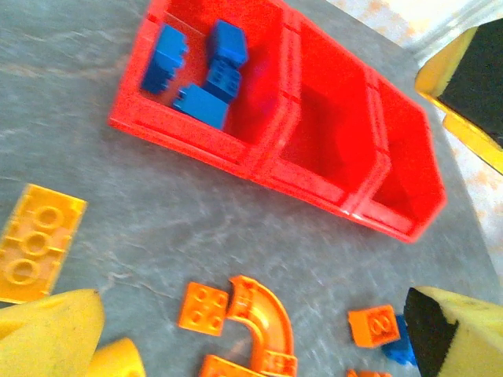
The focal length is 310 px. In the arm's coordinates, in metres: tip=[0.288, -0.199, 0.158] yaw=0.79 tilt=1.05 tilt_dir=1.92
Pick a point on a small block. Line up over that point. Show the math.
Small block: pixel (205, 304)
Going straight down, the gripper lands at: (121, 322)
Gap right in the picture ≈ 0.055 m
Gap up in the picture ≈ 0.012 m
Picture right, in the arm's axes = (cos(yaw), sin(yaw)) = (cos(0.79), sin(0.79)) = (0.704, 0.710)
Picture up, in the arm's axes = (-sin(yaw), cos(yaw)) = (-0.710, 0.704)
Move = gap right · picture right + gap up · picture up = 0.055 · (0.704, 0.710) + 0.012 · (-0.710, 0.704) = (0.030, 0.047) m
Goal = tip + move = (0.288, -0.199) + (0.030, 0.047) = (0.318, -0.152) m
Distance to move = √(0.030² + 0.047²) = 0.056 m
Lined up already (within 0.02 m)? 0.056 ≥ 0.02, so no
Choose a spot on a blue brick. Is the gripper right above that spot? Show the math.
Blue brick: pixel (194, 101)
Going straight down, the gripper lands at: (121, 322)
Gap right in the picture ≈ 0.021 m
Gap up in the picture ≈ 0.167 m
Picture right, in the arm's axes = (cos(yaw), sin(yaw)) = (cos(0.79), sin(0.79)) = (0.704, 0.710)
Picture up, in the arm's axes = (-sin(yaw), cos(yaw)) = (-0.710, 0.704)
Move = gap right · picture right + gap up · picture up = 0.021 · (0.704, 0.710) + 0.167 · (-0.710, 0.704) = (-0.104, 0.132) m
Goal = tip + move = (0.288, -0.199) + (-0.104, 0.132) = (0.184, -0.067) m
Distance to move = √((-0.104)² + 0.132²) = 0.168 m
Lined up (within 0.02 m)? 0.168 ≥ 0.02, so no
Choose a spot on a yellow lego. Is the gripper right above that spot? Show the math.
Yellow lego: pixel (42, 224)
Going straight down, the gripper lands at: (121, 322)
Gap right in the picture ≈ -0.058 m
Gap up in the picture ≈ 0.050 m
Picture right, in the arm's axes = (cos(yaw), sin(yaw)) = (cos(0.79), sin(0.79)) = (0.704, 0.710)
Picture up, in the arm's axes = (-sin(yaw), cos(yaw)) = (-0.710, 0.704)
Move = gap right · picture right + gap up · picture up = -0.058 · (0.704, 0.710) + 0.050 · (-0.710, 0.704) = (-0.076, -0.006) m
Goal = tip + move = (0.288, -0.199) + (-0.076, -0.006) = (0.212, -0.205) m
Distance to move = √((-0.076)² + (-0.006)²) = 0.076 m
Lined up (within 0.02 m)? 0.076 ≥ 0.02, so no
